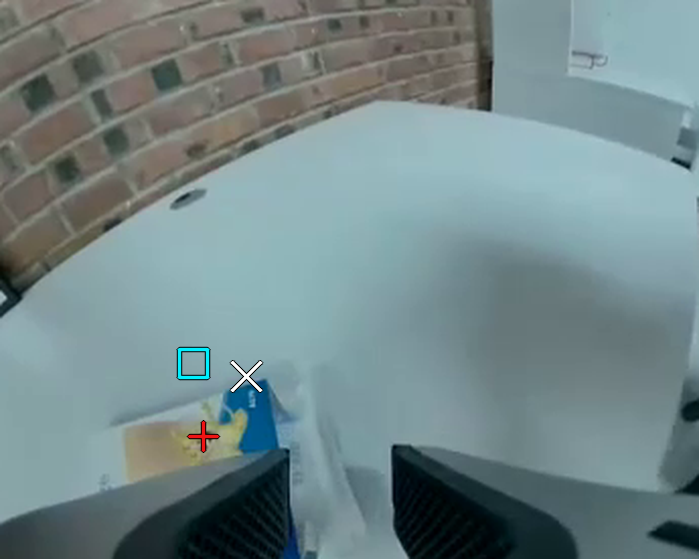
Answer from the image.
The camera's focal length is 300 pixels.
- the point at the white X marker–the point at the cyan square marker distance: 1.8 in.
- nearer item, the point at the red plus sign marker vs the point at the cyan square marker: The point at the red plus sign marker.
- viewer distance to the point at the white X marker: 7.0 in.
